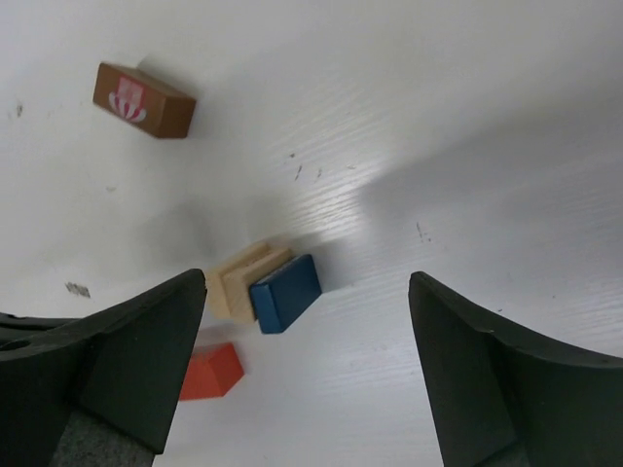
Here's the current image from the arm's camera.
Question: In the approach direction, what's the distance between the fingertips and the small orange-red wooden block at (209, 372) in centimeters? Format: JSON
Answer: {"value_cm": 1.7}

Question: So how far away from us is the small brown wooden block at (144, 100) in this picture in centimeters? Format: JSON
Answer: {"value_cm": 24.5}

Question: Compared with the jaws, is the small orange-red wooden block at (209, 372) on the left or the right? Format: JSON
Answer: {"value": "left"}

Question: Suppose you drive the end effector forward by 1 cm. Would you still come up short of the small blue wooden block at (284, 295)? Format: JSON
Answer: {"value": true}

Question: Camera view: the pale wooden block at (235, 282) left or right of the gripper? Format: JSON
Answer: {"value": "left"}

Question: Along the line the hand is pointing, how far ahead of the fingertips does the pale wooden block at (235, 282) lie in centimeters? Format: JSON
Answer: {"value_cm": 3.3}

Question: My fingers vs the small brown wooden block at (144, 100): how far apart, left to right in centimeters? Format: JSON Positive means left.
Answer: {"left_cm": 10.9}

